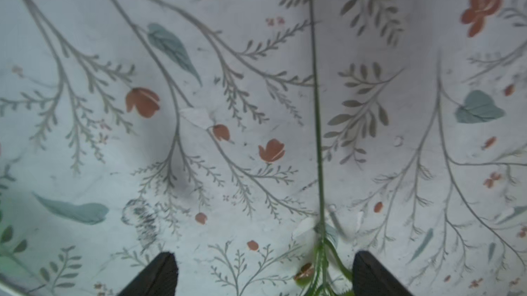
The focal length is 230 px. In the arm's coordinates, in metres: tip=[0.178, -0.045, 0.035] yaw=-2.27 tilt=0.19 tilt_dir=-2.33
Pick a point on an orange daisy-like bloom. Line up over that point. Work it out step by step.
Orange daisy-like bloom: at (484, 0)
Going straight down, the gripper lands at: (258, 203)
Offset right in the picture ≈ 0.098 m
Offset up in the picture ≈ 0.088 m
Picture right, in the arm's axes = (cos(yaw), sin(yaw)) = (cos(-2.27), sin(-2.27)) = (-0.644, -0.765)
Picture up, in the arm's axes = (-sin(yaw), cos(yaw)) = (0.765, -0.644)
Move = offset right * picture right + offset up * picture up = 0.098 * (-0.644, -0.765) + 0.088 * (0.765, -0.644) = (0.004, -0.132) m
Goal = tip + move = (0.178, -0.045) + (0.004, -0.132) = (0.182, -0.177) m
Length of the move = sqrt(0.004^2 + (-0.132)^2) = 0.132 m
Already lined up (within 0.02 m)? 0.132 >= 0.02, so no
